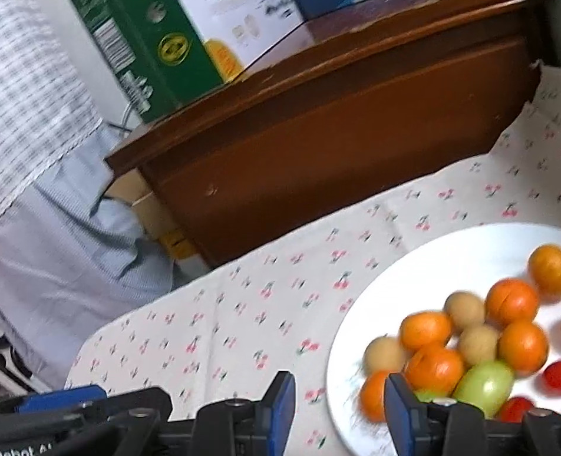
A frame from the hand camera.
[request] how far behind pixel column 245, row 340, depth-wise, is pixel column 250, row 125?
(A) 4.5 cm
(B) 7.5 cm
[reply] B
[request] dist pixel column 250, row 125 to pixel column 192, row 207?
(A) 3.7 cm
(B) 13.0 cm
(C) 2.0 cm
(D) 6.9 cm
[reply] B
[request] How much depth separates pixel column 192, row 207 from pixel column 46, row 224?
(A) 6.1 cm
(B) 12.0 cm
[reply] B
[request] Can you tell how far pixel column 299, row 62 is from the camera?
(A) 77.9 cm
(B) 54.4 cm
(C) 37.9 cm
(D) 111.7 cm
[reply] C
